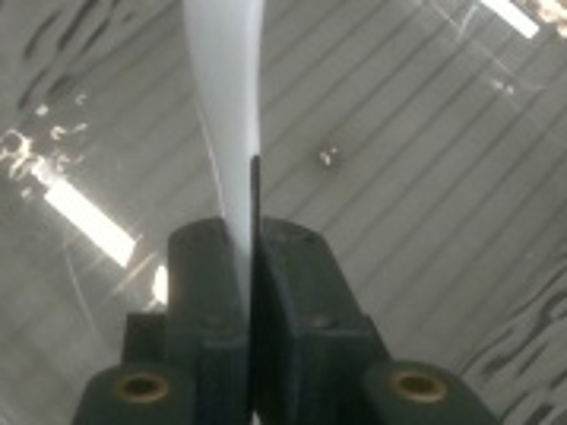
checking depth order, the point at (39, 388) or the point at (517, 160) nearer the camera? The point at (39, 388) is nearer the lens.
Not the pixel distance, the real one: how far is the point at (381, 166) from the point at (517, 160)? Around 1.9 inches, point to point.
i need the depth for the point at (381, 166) 9.2 inches.
